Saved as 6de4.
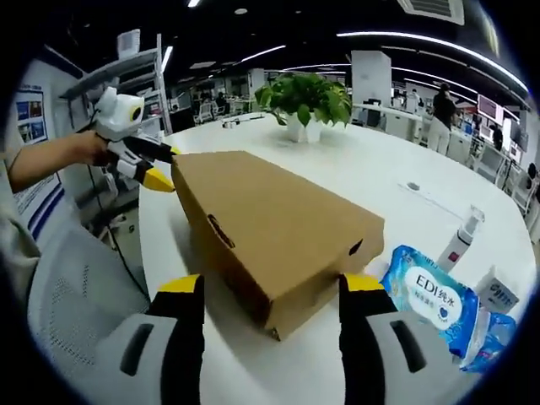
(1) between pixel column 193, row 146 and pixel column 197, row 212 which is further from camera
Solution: Pixel column 193, row 146
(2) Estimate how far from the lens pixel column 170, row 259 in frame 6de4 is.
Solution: Approximately 25.0 cm
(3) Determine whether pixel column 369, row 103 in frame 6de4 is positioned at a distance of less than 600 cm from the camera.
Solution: Yes
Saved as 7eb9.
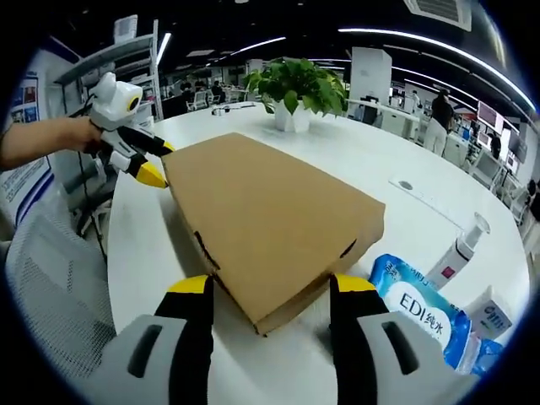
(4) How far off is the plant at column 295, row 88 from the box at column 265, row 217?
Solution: Approximately 53.1 cm
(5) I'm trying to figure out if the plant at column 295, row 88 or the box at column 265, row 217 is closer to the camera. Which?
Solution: The box
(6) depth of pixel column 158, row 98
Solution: Approximately 147.8 cm
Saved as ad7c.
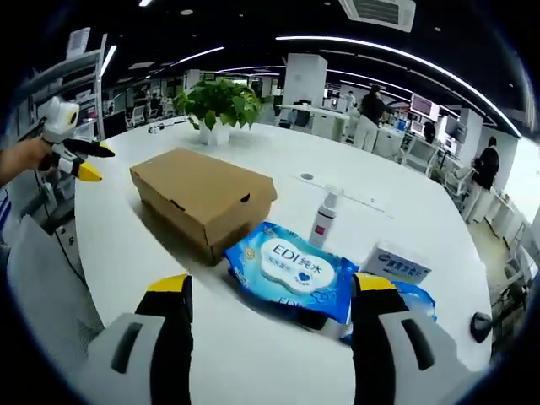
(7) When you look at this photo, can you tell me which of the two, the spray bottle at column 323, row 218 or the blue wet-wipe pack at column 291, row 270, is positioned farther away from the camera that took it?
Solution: The spray bottle
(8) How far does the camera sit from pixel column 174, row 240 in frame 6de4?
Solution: Approximately 28.8 cm
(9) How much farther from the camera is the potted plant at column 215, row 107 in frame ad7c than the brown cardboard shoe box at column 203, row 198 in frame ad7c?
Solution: Approximately 35.8 cm
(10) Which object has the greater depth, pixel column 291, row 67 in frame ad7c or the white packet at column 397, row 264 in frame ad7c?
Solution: Pixel column 291, row 67 in frame ad7c
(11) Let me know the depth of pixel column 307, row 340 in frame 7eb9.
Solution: Approximately 12.9 cm
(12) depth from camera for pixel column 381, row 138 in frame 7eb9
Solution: Approximately 64.0 cm
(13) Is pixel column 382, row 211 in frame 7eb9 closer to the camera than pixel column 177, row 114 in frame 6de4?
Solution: Yes
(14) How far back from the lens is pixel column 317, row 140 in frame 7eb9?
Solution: Approximately 55.5 cm
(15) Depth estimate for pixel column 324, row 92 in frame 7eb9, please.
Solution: Approximately 48.1 cm
